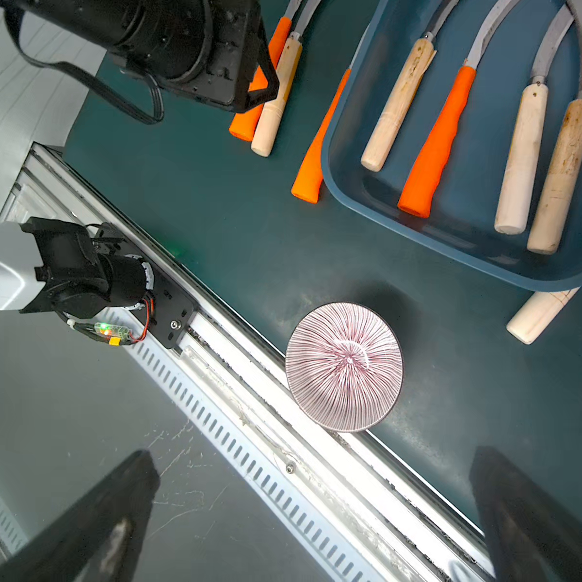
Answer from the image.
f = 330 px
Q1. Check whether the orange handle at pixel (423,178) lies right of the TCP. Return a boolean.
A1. True

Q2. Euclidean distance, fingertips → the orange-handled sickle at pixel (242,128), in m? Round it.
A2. 0.38

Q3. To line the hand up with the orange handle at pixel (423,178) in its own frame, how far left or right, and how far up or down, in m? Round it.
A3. right by 0.11 and up by 0.03

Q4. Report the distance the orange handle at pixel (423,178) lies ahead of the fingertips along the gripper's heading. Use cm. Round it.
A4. 27

